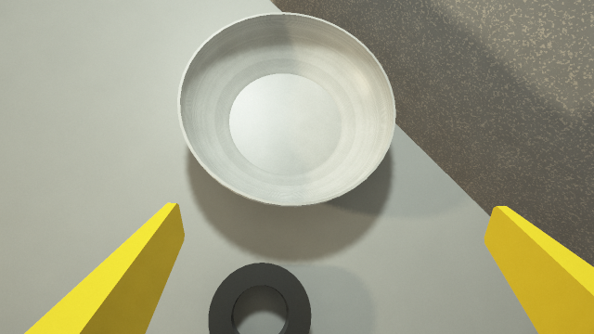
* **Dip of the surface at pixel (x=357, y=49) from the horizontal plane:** 78°
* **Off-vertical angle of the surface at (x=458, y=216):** 90°
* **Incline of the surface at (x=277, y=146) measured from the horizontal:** 0°
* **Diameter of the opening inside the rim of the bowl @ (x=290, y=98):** 0.13 m
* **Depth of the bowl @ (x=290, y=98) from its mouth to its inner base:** 0.03 m
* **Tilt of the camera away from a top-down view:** 20°
